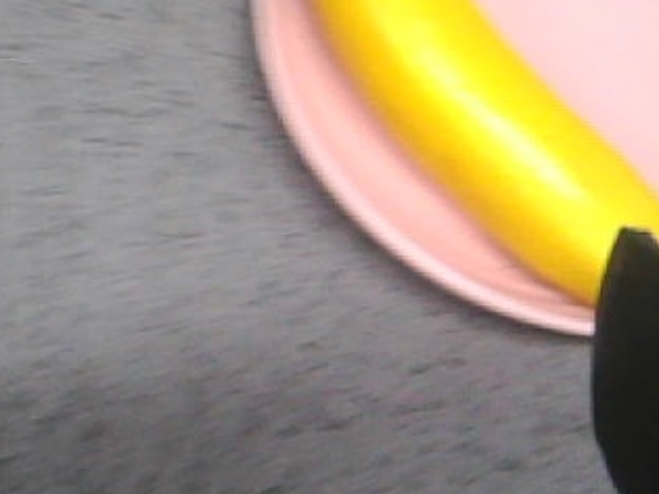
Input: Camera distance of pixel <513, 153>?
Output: about 27.5 cm
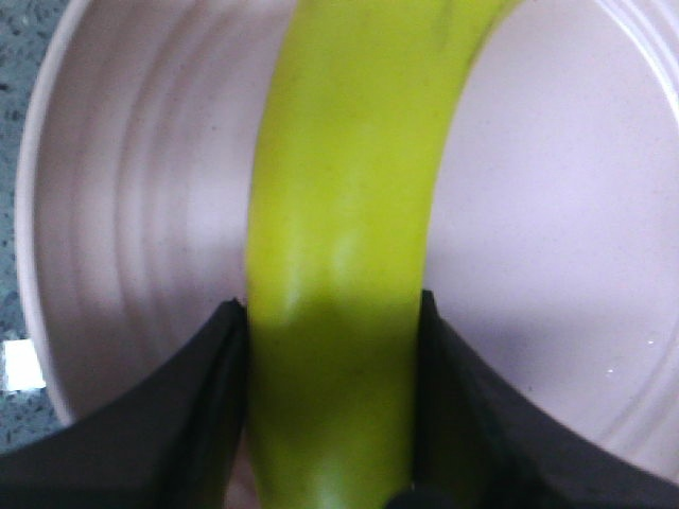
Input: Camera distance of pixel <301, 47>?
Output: about 10.1 cm
